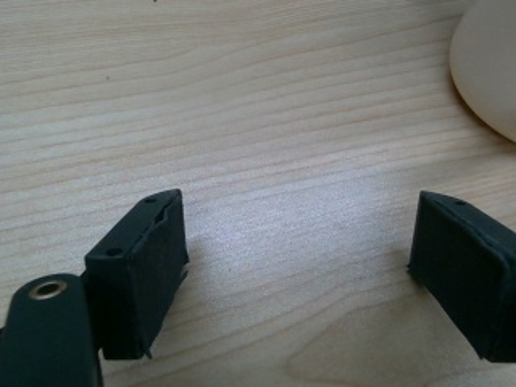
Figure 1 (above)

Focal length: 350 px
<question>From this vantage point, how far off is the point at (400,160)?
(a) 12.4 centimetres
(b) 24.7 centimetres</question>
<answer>a</answer>
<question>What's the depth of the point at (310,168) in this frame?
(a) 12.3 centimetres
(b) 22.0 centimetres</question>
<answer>a</answer>
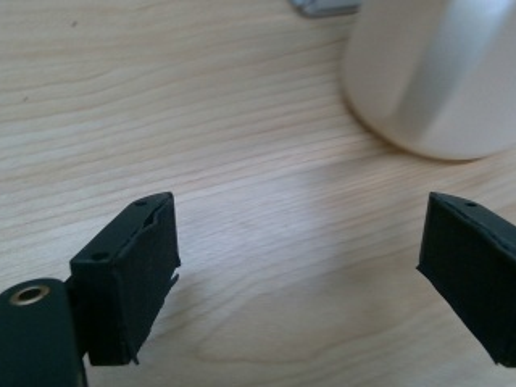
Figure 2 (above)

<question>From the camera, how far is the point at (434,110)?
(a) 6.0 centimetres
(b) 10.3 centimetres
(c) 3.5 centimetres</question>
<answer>b</answer>
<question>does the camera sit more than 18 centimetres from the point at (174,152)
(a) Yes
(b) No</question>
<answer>b</answer>
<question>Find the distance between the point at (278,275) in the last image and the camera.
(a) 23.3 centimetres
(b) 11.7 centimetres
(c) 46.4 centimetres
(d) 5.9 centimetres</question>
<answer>b</answer>
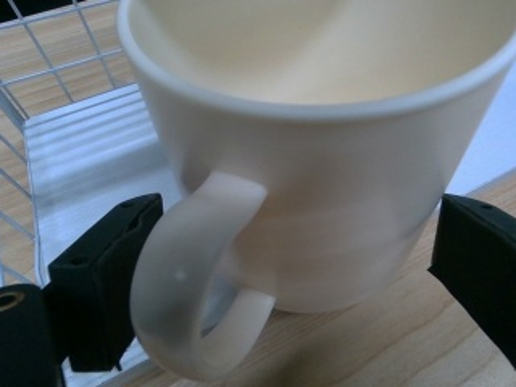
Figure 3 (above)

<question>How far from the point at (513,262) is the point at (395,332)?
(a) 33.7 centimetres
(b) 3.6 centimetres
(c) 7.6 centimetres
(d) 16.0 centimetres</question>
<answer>c</answer>
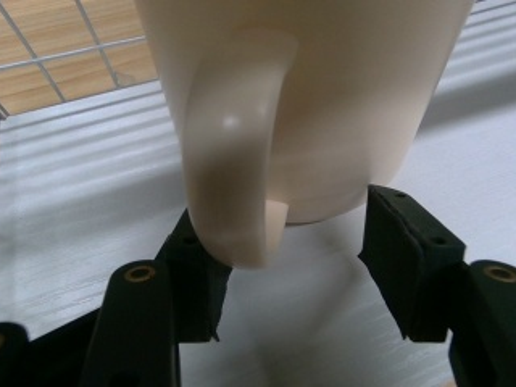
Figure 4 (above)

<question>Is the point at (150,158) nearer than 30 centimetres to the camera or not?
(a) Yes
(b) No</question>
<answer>a</answer>
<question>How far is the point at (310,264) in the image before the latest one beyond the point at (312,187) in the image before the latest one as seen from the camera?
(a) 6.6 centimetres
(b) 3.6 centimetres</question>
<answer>b</answer>
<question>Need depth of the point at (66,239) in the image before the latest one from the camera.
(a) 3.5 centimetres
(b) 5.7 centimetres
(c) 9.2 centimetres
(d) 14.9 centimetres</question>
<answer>d</answer>
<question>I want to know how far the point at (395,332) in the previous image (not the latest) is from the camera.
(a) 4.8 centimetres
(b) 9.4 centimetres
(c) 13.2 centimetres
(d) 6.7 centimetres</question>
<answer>c</answer>
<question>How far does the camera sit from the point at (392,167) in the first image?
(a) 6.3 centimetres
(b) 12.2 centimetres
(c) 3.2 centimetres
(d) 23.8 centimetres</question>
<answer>b</answer>
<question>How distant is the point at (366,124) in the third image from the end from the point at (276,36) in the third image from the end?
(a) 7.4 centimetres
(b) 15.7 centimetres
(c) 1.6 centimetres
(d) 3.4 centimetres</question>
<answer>a</answer>
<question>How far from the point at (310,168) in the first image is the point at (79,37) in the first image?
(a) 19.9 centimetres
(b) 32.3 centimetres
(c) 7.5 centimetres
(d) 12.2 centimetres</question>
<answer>d</answer>
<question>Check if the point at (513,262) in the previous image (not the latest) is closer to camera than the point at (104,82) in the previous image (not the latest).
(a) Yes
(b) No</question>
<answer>a</answer>
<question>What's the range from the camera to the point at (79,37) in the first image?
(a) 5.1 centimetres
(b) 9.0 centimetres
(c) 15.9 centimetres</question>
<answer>c</answer>
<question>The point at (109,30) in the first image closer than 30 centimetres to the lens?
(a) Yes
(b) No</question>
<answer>a</answer>
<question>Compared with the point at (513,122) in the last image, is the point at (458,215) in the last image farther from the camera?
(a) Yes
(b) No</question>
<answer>b</answer>
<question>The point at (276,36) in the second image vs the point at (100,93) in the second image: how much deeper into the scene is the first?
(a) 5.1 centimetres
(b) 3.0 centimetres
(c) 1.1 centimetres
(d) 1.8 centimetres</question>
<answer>b</answer>
